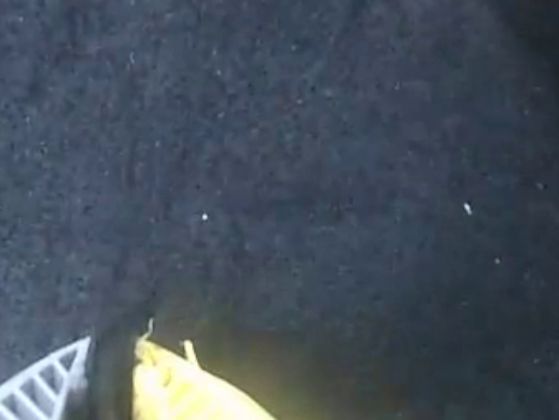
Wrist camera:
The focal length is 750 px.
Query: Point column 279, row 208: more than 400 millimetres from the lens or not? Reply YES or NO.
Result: NO.
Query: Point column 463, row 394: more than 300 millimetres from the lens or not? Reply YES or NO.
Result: NO.
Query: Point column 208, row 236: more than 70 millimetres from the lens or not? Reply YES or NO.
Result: YES.
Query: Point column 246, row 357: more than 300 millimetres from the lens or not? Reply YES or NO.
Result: NO.
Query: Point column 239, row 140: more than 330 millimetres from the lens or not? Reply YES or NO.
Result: NO.
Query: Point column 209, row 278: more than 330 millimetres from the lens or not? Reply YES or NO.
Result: NO.
